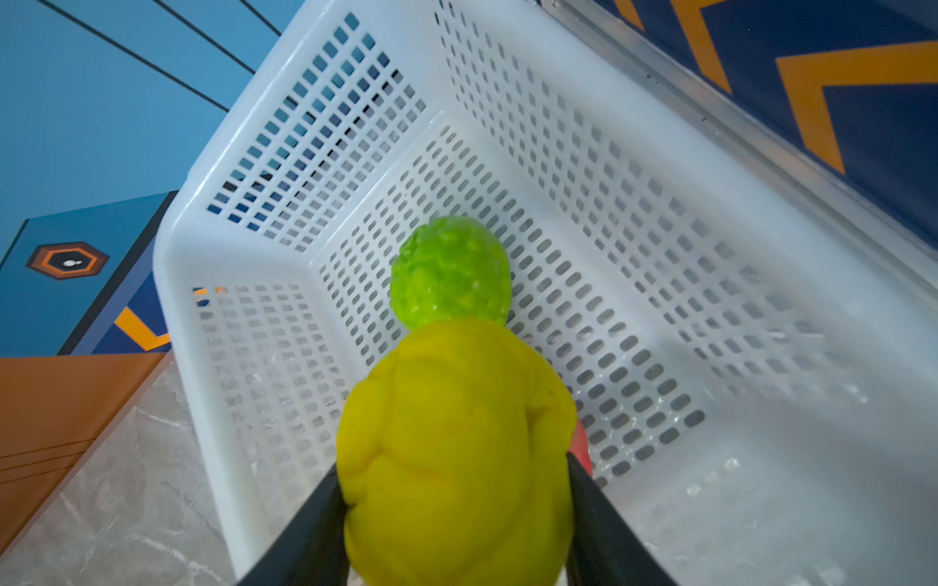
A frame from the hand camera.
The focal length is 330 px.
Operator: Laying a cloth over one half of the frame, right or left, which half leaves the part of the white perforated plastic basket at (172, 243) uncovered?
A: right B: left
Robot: A
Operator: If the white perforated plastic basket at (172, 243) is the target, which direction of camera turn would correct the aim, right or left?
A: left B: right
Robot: A
